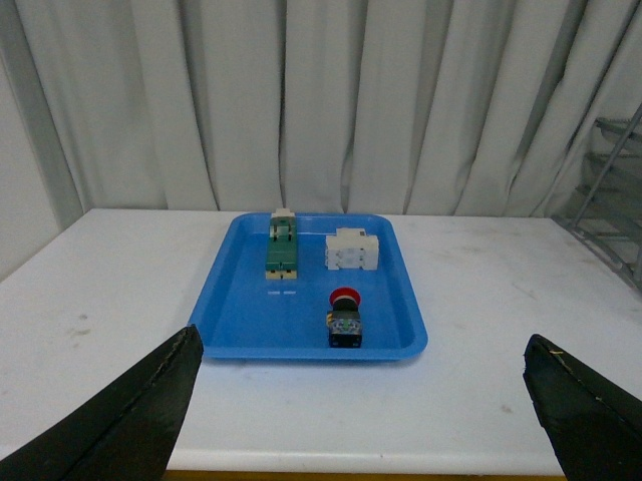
Side to side, the width of the white breaker at (351, 250) is about 7.5 cm.
The estimated distance from the blue tray at (248, 316) to the white breaker at (351, 250) is 17.5 cm.
